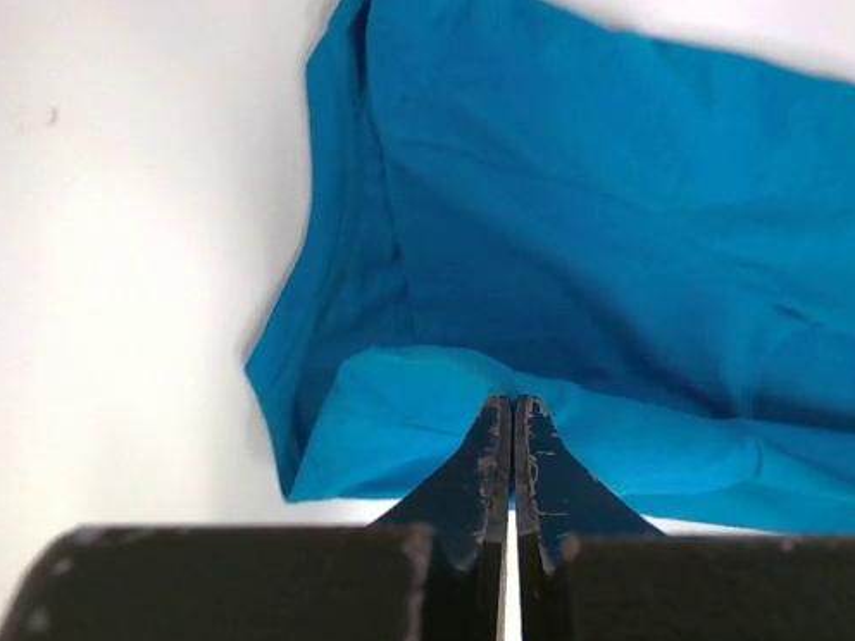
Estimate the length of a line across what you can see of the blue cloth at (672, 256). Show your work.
Real size ≈ 21.8 cm
Edge pixels: (653, 512), (689, 46)
Size in pixels = √((689 − 653)² + (512 − 46)²) = 467 px
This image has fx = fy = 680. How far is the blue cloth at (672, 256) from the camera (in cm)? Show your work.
Depth = focal length × real size ÷ size in pixels = 680 × 21.8 ÷ 467 = 31.7 cm
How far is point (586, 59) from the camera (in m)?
0.279
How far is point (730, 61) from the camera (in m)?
0.287
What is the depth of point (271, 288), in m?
0.312
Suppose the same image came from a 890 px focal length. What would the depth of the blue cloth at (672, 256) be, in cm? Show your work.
Depth = focal length × real size ÷ size in pixels = 890 × 21.8 ÷ 467 = 41.5 cm
